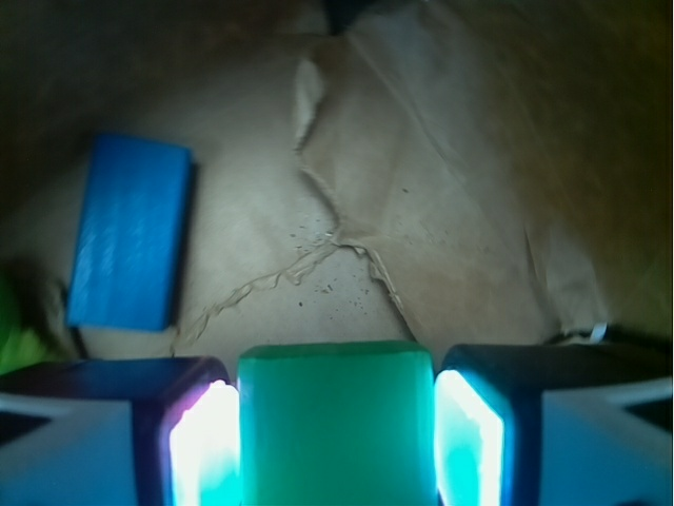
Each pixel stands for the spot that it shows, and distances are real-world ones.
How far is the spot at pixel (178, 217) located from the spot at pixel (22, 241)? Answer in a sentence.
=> Taking depth into account, the spot at pixel (178, 217) and the spot at pixel (22, 241) are 0.059 meters apart.
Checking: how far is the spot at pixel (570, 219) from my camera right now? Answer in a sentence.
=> The spot at pixel (570, 219) is at a depth of 0.126 meters.
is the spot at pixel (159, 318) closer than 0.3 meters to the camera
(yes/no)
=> Yes.
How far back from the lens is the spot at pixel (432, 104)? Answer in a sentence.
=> Seen from the camera, the spot at pixel (432, 104) lies at a depth of 0.136 meters.
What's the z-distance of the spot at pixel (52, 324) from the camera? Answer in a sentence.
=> From where the picture was taken, the spot at pixel (52, 324) is about 0.111 meters away.
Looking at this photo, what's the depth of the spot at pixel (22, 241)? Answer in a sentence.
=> From where the picture was taken, the spot at pixel (22, 241) is about 0.114 meters away.
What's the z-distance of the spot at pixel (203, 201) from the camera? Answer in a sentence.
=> Relative to the camera, the spot at pixel (203, 201) sits at a depth of 0.129 meters.
